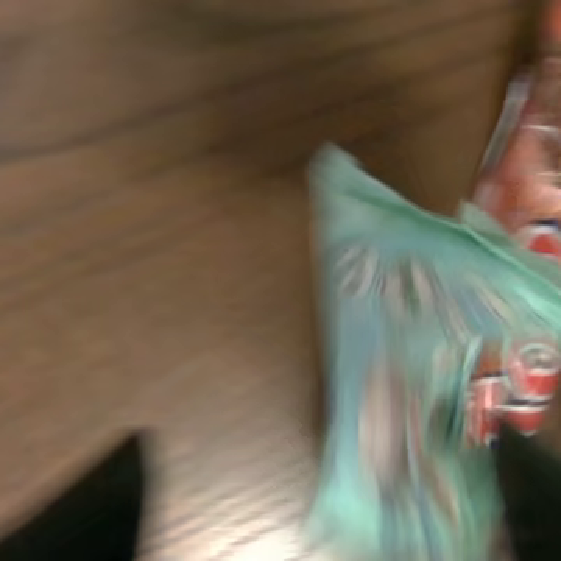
Q1. To point the jaws dead-on at the teal packet near x=399, y=250, how much should they move horizontally and vertically in the gripper's own frame in cm? A rough figure will do.
A1. Just 4 centimetres right and 0 centimetres up.

Q2. how far forward along the tool axis is the teal packet near x=399, y=250 relative to the finger tips
Measure in cm. A rough figure will do.
A2. 11 centimetres from the fingertips.

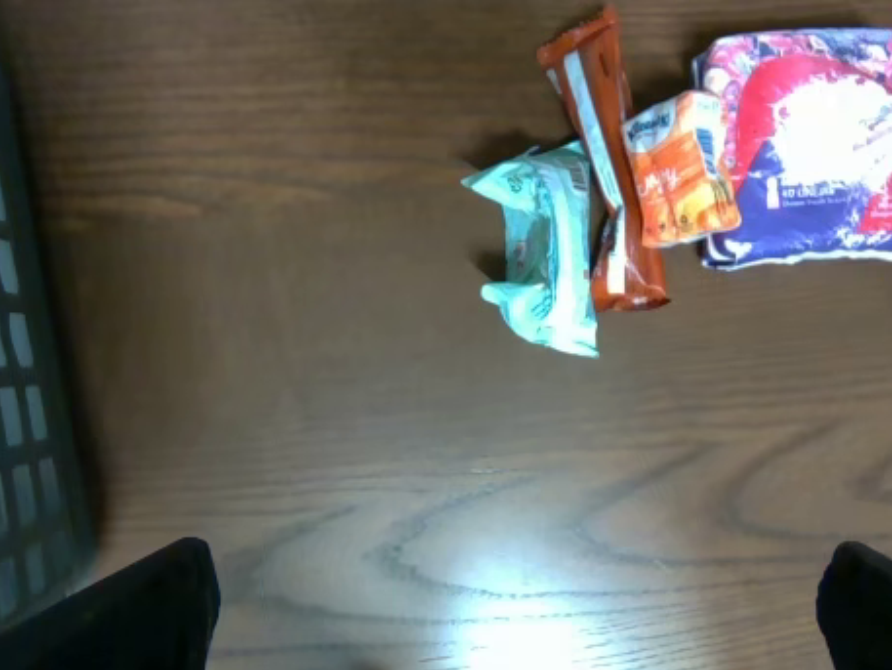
Q3. To point the jaws dead-on at the glossy orange packet near x=580, y=57, how much should they move horizontally and vertically in the gripper's own frame in cm? A rough figure will do.
A3. Just 4 centimetres right and 6 centimetres up.

Q4. how far forward along the tool axis is the pale green packet near x=537, y=184 relative to the finger tips
Measure in cm. A rough figure will do.
A4. 27 centimetres from the fingertips.

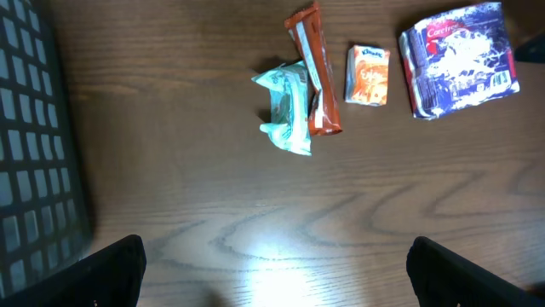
Q5. To point the jaws dead-on at the red snack packet near x=303, y=24, how much should they move horizontally and vertically in the gripper's own frame in cm? A rough figure will do.
A5. Just 4 centimetres right and 7 centimetres up.

Q6. how far forward along the tool axis is the red snack packet near x=303, y=24 relative to the finger tips
Measure in cm. A rough figure will do.
A6. 33 centimetres from the fingertips.

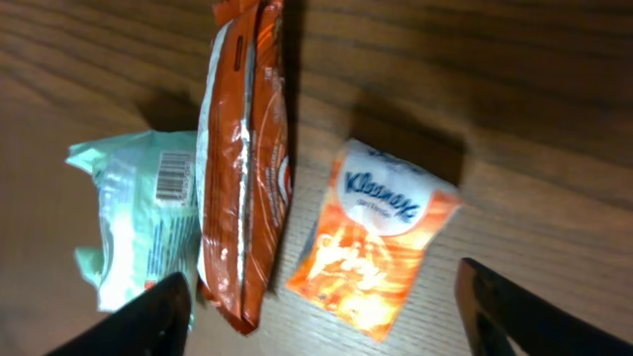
Q7. To point the jaws dead-on at the barcode near x=174, y=167, how much should they move horizontally and vertically in the gripper's own frame in cm? A rough figure will do.
A7. Just 7 centimetres left and 1 centimetre up.

Q8. how far forward along the tool axis is the barcode near x=174, y=167 relative to the finger tips
Measure in cm. A rough figure will do.
A8. 7 centimetres from the fingertips.

